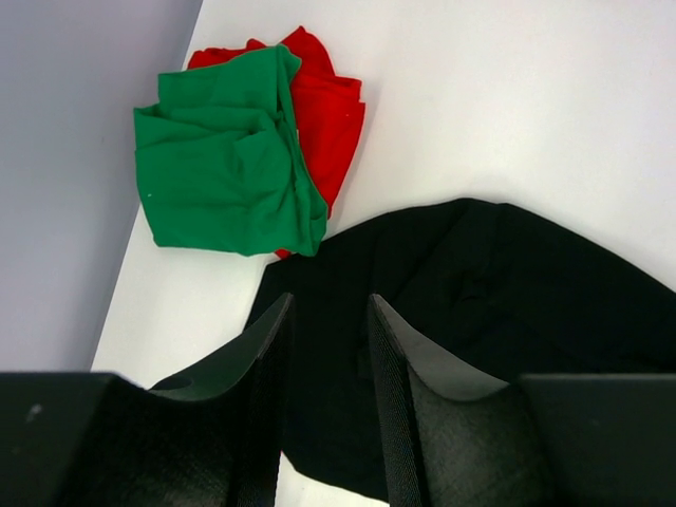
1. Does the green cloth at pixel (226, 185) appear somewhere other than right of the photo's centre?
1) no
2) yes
2
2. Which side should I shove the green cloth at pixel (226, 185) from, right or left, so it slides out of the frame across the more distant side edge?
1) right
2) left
2
